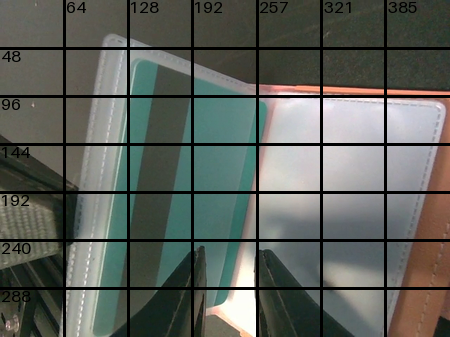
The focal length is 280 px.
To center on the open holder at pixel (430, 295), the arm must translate right.
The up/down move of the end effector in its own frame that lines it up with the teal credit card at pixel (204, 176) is 2.8 cm up.
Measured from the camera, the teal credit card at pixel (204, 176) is 9.4 cm away.
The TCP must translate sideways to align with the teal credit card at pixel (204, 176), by 0.9 cm to the left.
